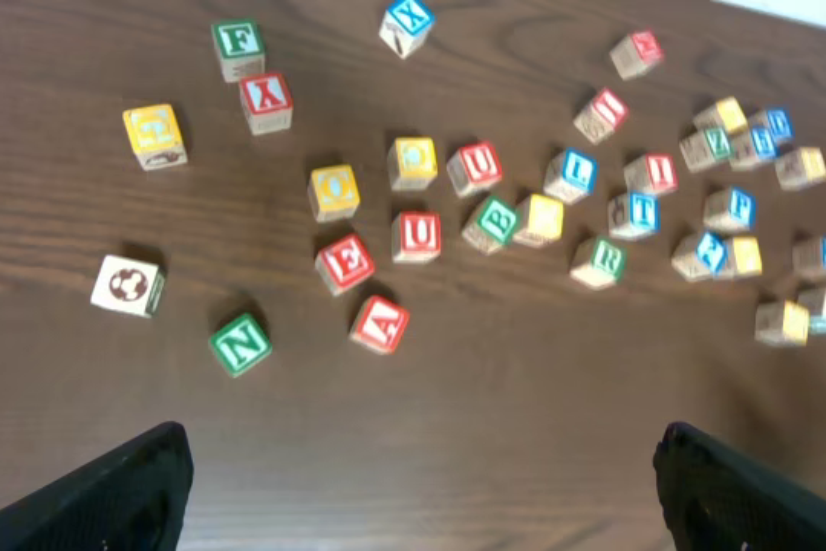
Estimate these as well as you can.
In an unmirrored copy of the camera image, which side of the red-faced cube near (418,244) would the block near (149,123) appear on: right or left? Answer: left
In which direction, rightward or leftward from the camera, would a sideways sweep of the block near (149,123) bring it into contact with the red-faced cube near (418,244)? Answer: rightward
